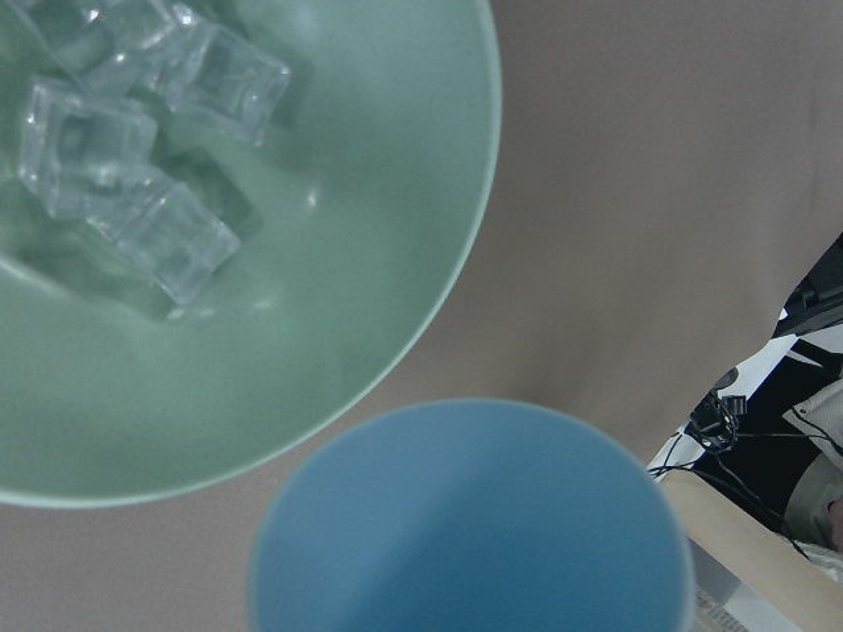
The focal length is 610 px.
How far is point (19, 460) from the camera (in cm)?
11.8
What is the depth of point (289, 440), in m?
0.15
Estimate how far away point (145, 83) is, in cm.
14.1
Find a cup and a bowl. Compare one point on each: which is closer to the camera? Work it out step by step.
Cup: at (476, 527), depth ≈ 14.7 cm
Bowl: at (369, 237), depth ≈ 17.3 cm
Depths: 14.7 < 17.3
Closer: cup
